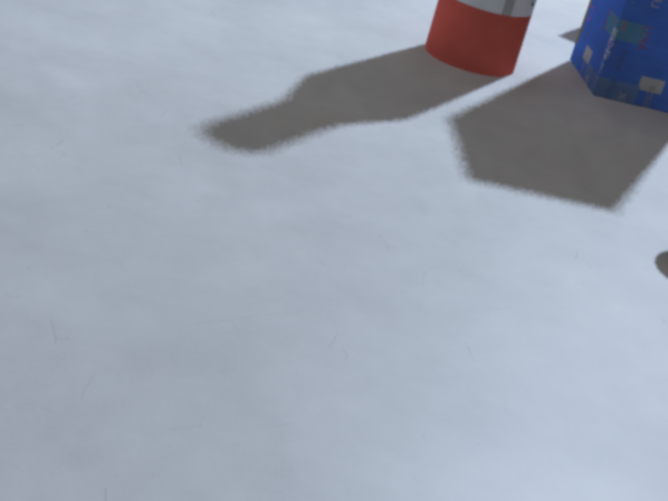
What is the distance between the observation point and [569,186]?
0.61 m

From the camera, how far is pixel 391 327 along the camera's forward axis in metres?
0.44

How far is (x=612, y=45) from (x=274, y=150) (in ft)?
0.97

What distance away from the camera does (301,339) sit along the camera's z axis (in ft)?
1.36

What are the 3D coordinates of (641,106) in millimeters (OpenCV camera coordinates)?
(199, -93, 778)

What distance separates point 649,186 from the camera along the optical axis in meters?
0.64

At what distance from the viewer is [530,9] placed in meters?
0.75

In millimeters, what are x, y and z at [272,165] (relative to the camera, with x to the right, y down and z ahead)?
(-28, -38, 543)

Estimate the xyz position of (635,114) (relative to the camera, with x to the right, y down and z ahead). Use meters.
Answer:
(0.190, -0.086, 0.760)

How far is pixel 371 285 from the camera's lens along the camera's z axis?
1.520 feet

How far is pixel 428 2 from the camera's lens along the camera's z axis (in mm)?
886

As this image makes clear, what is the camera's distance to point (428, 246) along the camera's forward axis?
0.51 meters

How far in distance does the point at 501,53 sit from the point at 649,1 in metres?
0.10

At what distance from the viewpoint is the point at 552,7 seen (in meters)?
0.98
